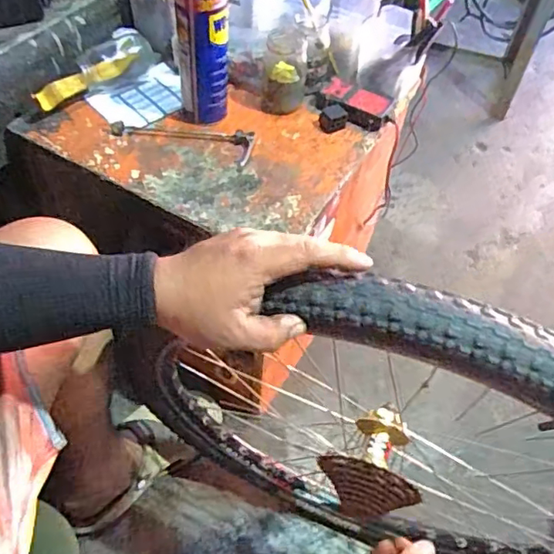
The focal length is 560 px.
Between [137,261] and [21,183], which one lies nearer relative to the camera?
[137,261]

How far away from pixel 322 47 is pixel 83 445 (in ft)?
2.167

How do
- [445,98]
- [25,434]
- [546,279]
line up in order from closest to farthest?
[25,434]
[546,279]
[445,98]

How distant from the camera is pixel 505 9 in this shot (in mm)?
1755

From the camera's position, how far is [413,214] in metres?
1.380

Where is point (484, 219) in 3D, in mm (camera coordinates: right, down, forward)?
(514, -143, 1378)

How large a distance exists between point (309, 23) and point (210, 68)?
0.180m

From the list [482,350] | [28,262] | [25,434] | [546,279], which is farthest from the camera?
[546,279]

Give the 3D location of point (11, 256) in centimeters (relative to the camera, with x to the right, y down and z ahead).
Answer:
(-20.5, -1.6, 43.8)

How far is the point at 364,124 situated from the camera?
807 mm

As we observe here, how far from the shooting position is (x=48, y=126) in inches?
30.71

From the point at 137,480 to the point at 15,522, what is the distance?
1.307ft

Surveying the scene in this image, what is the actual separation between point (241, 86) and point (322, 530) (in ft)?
2.375

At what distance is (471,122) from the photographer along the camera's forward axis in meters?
1.566

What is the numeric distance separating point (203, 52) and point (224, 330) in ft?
1.437

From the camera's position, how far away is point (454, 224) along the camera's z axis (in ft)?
4.516

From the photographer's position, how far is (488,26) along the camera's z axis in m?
1.760

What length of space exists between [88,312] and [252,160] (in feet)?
1.219

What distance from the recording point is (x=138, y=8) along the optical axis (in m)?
0.875

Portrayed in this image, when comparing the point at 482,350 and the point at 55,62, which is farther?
the point at 55,62

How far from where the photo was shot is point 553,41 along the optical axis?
1827 millimetres

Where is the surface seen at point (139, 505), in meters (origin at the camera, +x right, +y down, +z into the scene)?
(-0.221, 0.367, 0.929)

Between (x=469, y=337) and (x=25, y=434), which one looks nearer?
(x=469, y=337)
